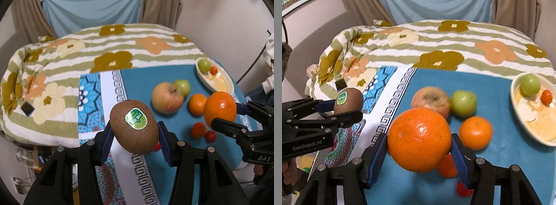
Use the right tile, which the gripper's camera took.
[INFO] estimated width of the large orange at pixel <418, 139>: 2 inches
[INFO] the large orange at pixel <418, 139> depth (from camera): 4 inches
